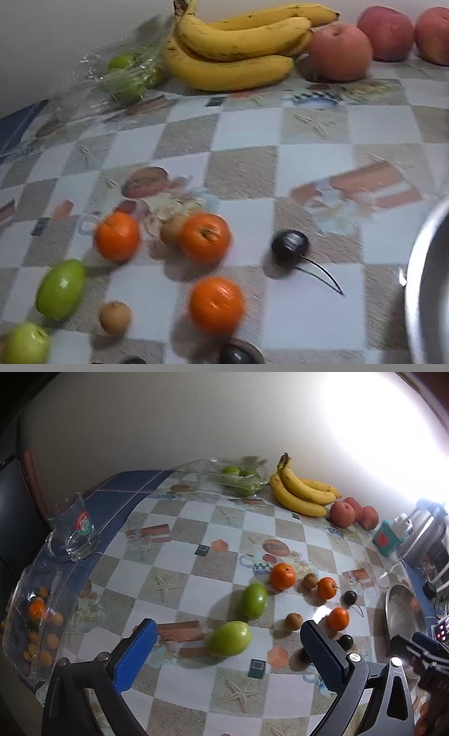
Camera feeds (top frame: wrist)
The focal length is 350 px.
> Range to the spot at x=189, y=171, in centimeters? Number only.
34
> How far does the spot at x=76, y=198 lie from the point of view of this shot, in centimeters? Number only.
37
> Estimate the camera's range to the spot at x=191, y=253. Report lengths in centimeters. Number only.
24
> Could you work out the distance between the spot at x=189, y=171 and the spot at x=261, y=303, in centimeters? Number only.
16
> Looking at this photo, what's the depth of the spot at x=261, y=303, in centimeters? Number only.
22
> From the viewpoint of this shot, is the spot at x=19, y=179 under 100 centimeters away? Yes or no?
yes
